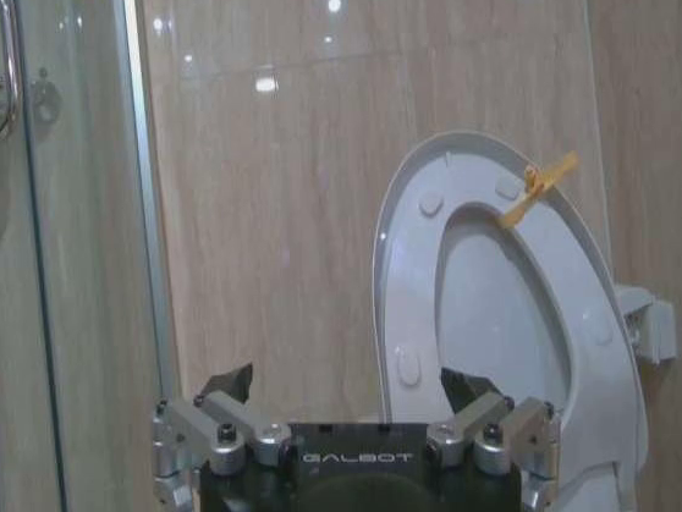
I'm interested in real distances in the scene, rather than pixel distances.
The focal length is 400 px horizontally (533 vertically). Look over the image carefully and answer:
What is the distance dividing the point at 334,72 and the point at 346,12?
0.366 feet

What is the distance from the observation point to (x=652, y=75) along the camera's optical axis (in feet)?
2.777

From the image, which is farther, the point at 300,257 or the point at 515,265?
the point at 300,257

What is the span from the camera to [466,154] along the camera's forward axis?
0.708m

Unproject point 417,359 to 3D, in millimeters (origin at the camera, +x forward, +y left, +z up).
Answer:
(592, -111, -116)

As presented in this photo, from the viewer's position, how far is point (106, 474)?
631mm

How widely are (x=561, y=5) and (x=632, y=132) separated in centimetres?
29.3

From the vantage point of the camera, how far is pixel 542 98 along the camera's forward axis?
98.5 centimetres

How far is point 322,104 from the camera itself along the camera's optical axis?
0.924m

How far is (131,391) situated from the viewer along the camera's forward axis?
0.744 metres

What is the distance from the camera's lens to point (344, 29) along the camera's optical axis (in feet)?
3.048

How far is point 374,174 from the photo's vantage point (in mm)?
938

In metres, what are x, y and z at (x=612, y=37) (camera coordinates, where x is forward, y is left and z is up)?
(0.930, -0.633, 0.383)

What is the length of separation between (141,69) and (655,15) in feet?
3.582

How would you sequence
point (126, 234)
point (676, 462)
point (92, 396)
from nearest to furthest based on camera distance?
1. point (92, 396)
2. point (126, 234)
3. point (676, 462)

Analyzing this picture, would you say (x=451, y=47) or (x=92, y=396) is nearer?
(x=92, y=396)

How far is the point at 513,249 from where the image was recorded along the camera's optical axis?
2.209 feet

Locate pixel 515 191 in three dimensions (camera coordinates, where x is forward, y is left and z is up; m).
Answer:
(0.665, -0.288, 0.081)

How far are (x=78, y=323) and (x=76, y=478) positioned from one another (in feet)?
0.541

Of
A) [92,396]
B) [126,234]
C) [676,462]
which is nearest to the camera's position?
[92,396]

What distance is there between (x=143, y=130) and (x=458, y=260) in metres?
0.685

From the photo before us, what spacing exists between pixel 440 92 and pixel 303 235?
41.8 cm

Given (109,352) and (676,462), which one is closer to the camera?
(109,352)
